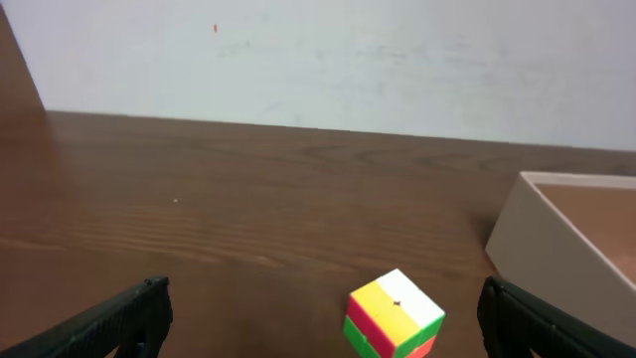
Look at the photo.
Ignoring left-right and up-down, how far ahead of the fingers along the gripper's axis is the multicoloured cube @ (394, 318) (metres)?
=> 0.084 meters
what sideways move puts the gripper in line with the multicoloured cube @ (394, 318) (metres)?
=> right by 0.051 meters
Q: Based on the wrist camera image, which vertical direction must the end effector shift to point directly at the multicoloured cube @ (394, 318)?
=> down
